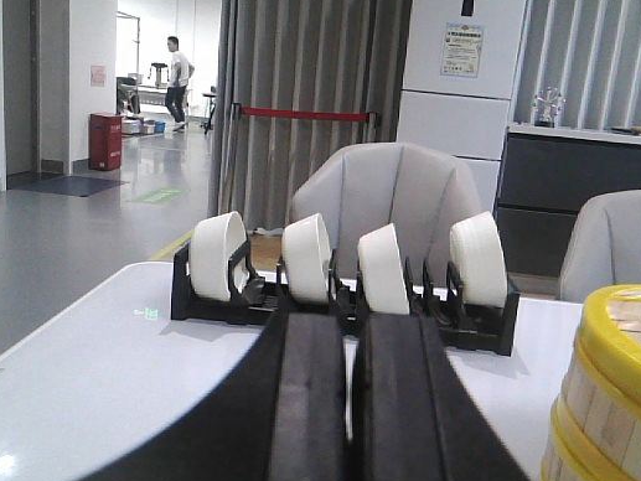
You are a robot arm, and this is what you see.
ok so the spot at pixel (x=396, y=375) and the spot at pixel (x=167, y=352), which one is further away from the camera in this shot Answer: The spot at pixel (x=167, y=352)
Who is nearer to the camera, the spot at pixel (x=620, y=283) or the spot at pixel (x=125, y=319)? Answer: The spot at pixel (x=125, y=319)
If I'm looking through this camera, how far away is the spot at pixel (x=565, y=450)? Answer: 41 cm
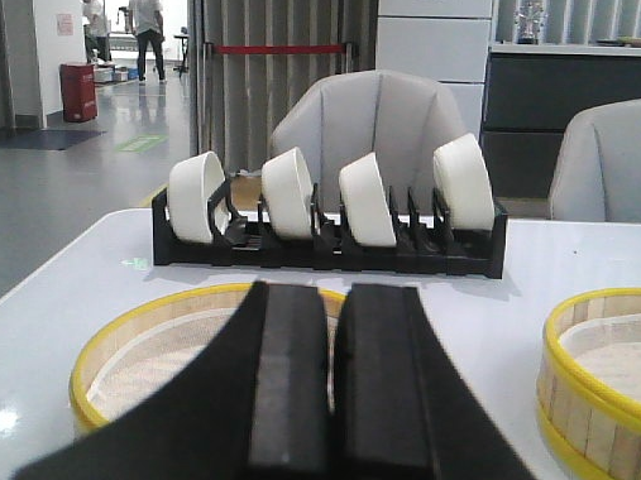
ok so the spot at pixel (x=54, y=360) and the spot at pixel (x=186, y=202), which one is further away from the camera in this shot Answer: The spot at pixel (x=186, y=202)
Who is nearer to the camera, the spot at pixel (x=623, y=196) or the spot at pixel (x=87, y=252)? Answer: The spot at pixel (x=87, y=252)
If I'm looking through this camera, how far away is the spot at pixel (x=305, y=377)? Answer: 9 cm
